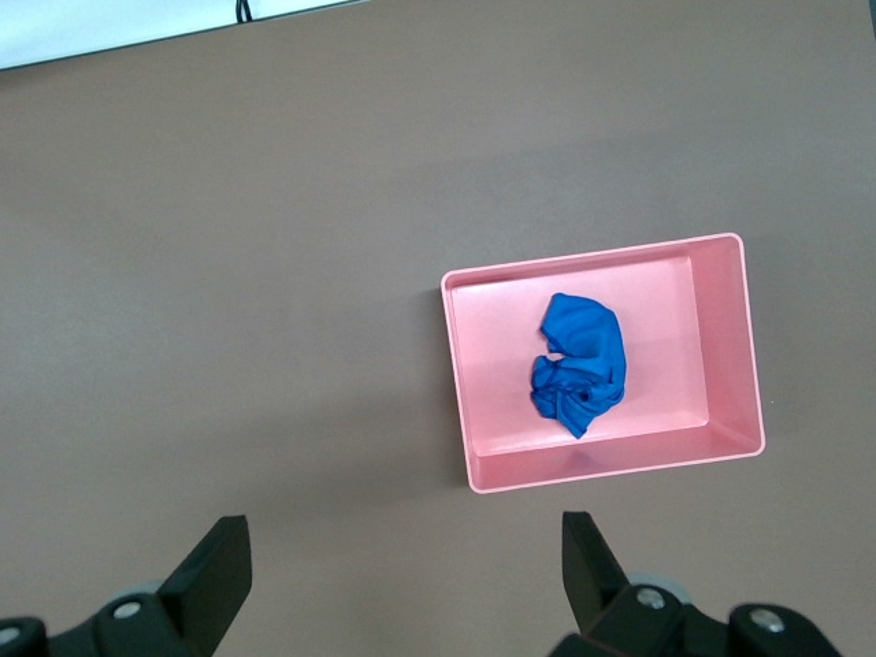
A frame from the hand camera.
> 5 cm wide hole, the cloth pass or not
No.
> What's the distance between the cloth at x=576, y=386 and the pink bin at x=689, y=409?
~16.0 cm.
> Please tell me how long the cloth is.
~15.9 cm.
